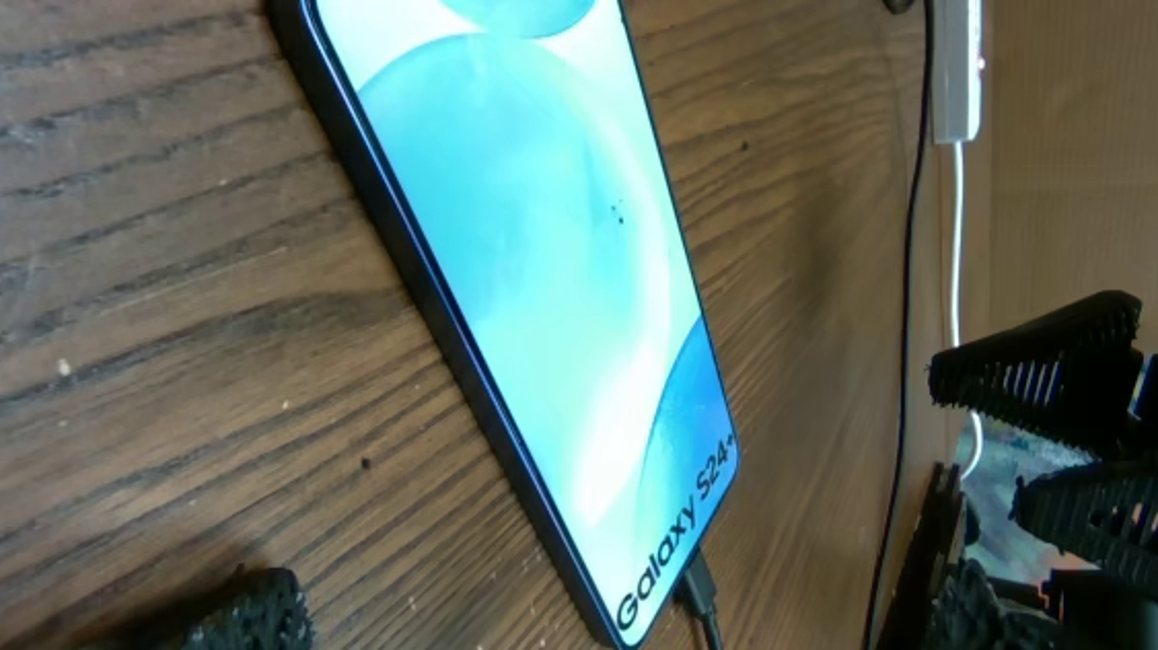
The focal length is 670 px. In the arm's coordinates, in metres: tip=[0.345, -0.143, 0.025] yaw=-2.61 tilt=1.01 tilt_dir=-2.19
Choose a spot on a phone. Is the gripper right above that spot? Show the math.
Phone: at (478, 95)
Where the gripper would land: (429, 546)
Error right in the image: about 0.006 m
Error up in the image: about 0.077 m
Image right, in the arm's axes = (cos(yaw), sin(yaw)) = (cos(-2.61), sin(-2.61)) = (-0.862, -0.507)
Image up, in the arm's axes = (-sin(yaw), cos(yaw)) = (0.507, -0.862)
Move = error right * image right + error up * image up = 0.006 * (-0.862, -0.507) + 0.077 * (0.507, -0.862) = (0.034, -0.069) m
New position = tip + move = (0.345, -0.143) + (0.034, -0.069) = (0.379, -0.212) m
Distance to move = sqrt(0.034^2 + (-0.069)^2) = 0.077 m
Lined up (within 0.02 m)? 0.077 >= 0.02, so no
